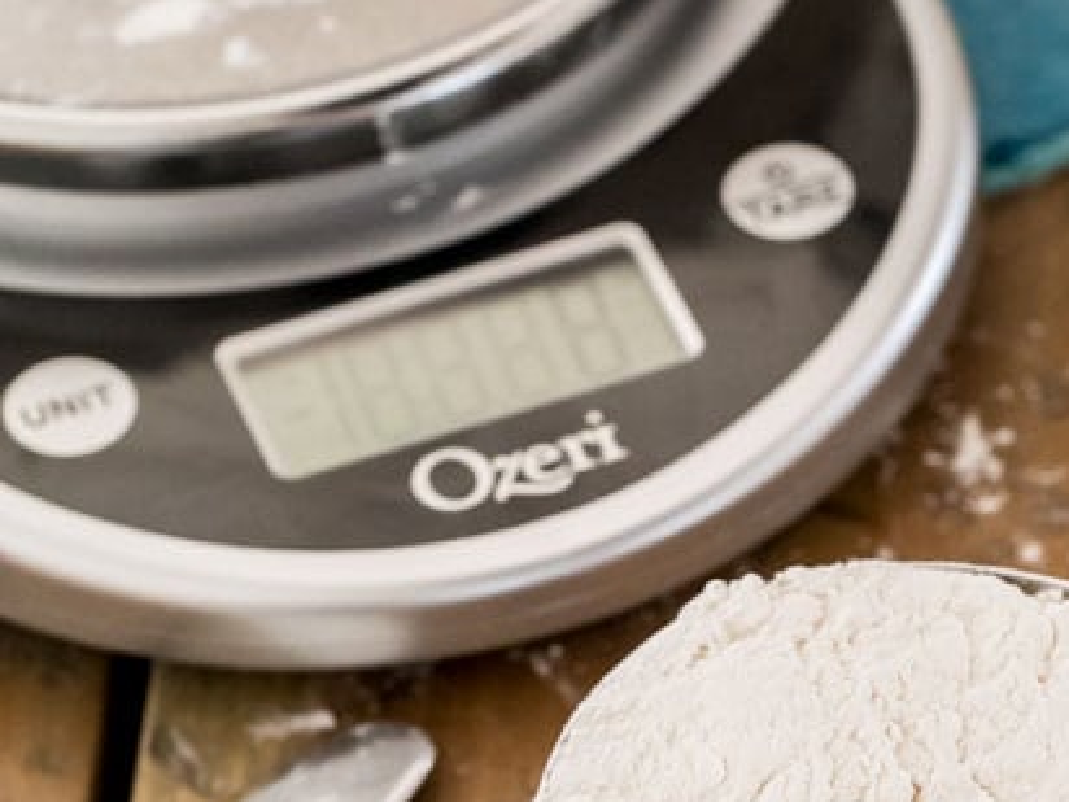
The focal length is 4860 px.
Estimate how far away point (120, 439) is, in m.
0.58
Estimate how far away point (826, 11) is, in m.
0.63
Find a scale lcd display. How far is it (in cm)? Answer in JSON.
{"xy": [457, 354], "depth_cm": 59.6}
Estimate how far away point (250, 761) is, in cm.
58.3
